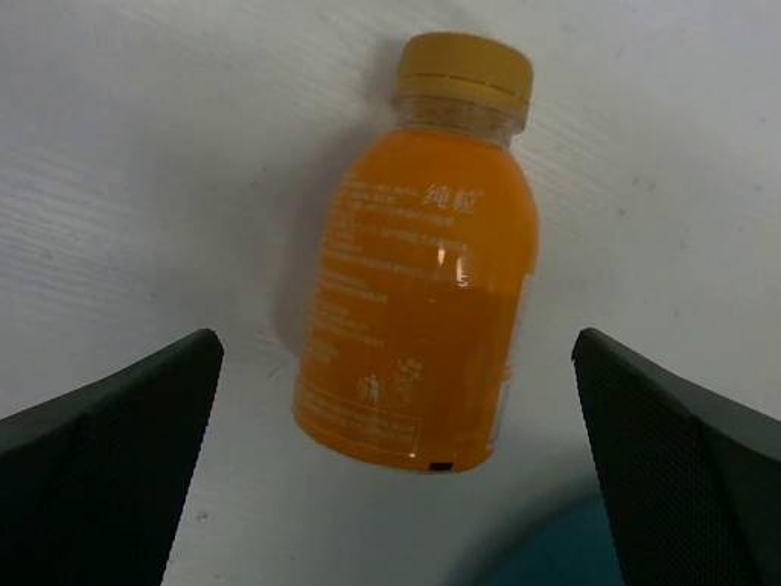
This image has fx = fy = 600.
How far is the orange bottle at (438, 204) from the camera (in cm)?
16.0
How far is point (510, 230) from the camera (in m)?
0.158
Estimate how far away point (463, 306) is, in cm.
15.1
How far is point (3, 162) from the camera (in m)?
0.166
